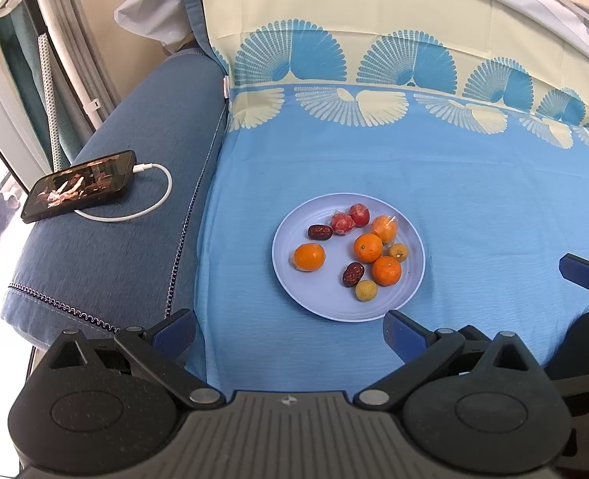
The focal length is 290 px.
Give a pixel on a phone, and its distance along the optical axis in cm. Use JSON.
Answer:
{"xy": [79, 185], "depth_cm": 25.2}

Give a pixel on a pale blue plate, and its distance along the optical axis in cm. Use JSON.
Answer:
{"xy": [323, 294], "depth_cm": 34.2}

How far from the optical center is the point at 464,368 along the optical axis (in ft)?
0.260

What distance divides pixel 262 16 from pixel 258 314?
1.963ft

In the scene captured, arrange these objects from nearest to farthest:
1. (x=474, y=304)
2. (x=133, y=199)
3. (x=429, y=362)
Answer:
(x=429, y=362) → (x=133, y=199) → (x=474, y=304)

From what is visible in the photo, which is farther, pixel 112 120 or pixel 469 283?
pixel 112 120

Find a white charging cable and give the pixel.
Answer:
(160, 201)

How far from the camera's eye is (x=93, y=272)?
0.726 feet

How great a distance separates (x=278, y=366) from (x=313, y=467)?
278 mm

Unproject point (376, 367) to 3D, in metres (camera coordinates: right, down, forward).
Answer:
(0.091, 0.141, 0.286)

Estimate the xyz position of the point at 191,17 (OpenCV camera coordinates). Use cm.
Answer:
(-23.5, -51.3, 48.4)

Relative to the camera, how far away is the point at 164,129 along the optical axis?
0.368 metres

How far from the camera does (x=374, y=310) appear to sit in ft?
1.052

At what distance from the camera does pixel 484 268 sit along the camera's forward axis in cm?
34.2

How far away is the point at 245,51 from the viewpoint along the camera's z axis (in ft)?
1.762

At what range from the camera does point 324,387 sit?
281 mm

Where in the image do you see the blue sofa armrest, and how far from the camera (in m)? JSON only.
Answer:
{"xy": [118, 255], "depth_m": 0.245}

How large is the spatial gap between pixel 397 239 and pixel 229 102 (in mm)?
476

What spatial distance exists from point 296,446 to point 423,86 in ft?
2.516

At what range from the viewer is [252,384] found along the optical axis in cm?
28.4

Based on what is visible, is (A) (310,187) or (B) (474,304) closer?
(B) (474,304)
